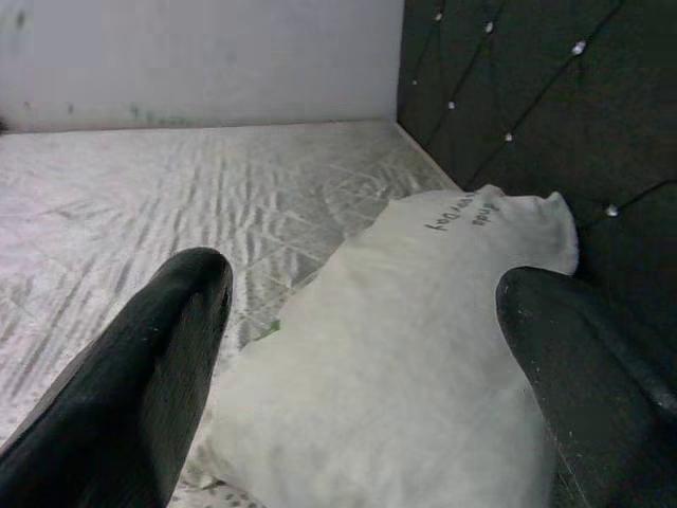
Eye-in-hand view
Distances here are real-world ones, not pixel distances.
The point at x=470, y=270 lies at a distance from the point at x=17, y=303 of about 683 millimetres.
A straight line from the point at x=233, y=373 to the point at x=588, y=322 would be 410 millimetres long.
The point at x=352, y=324 lies at a distance from the point at x=67, y=163 of about 1052 millimetres.
As far as I can tell, the point at x=67, y=163 is 1120 millimetres from the camera.
